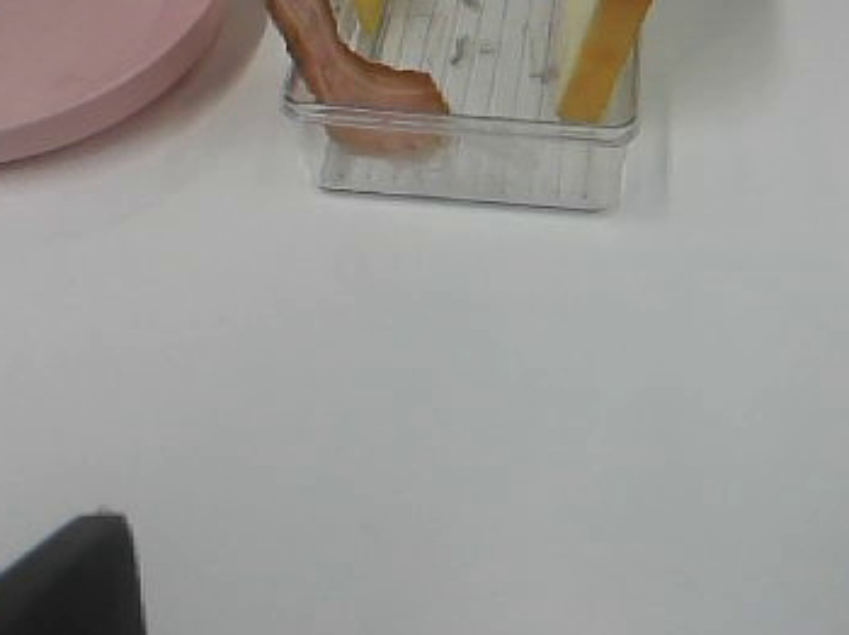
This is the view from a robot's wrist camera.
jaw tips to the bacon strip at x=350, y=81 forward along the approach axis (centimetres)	36
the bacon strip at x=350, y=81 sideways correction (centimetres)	left: 5
